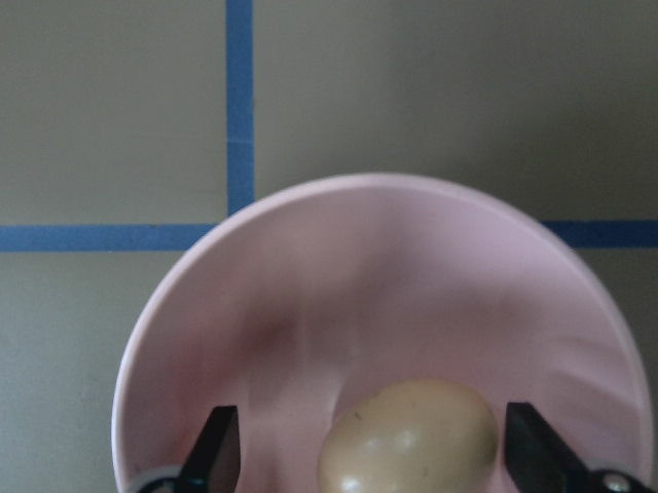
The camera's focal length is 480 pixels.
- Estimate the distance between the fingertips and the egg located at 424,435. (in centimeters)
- 2.7 centimeters
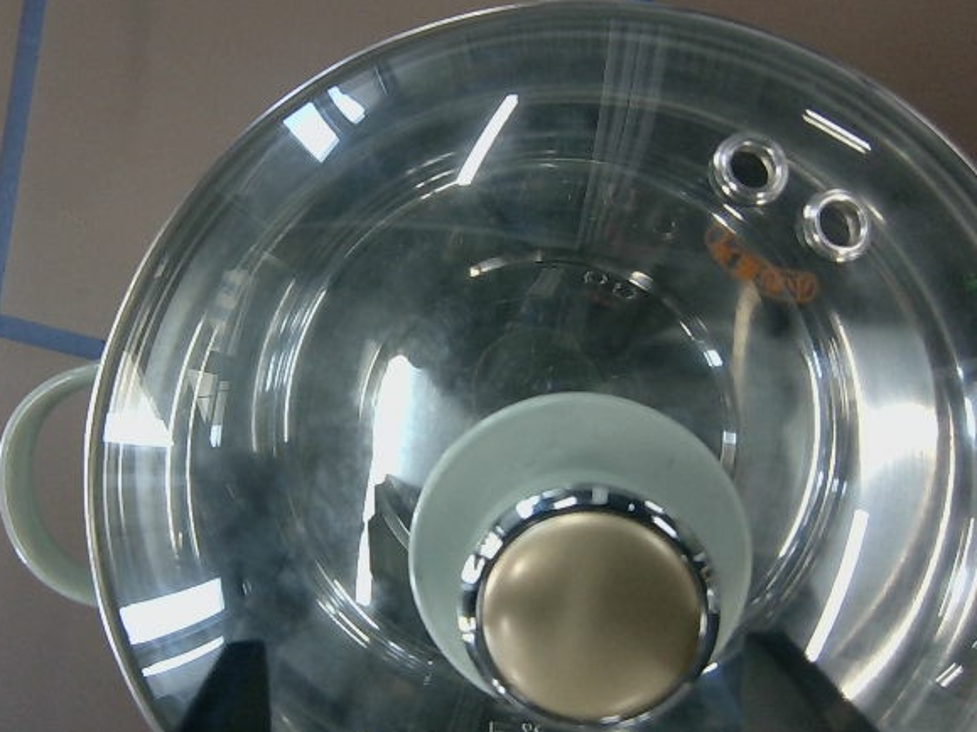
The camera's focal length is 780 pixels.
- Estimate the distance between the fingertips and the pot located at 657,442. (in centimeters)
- 5.3 centimeters
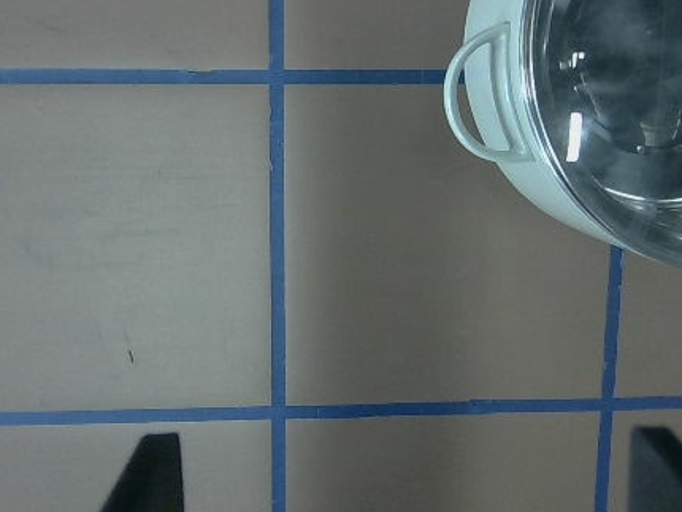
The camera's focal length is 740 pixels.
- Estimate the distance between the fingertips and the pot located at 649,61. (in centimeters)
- 37.4 centimeters
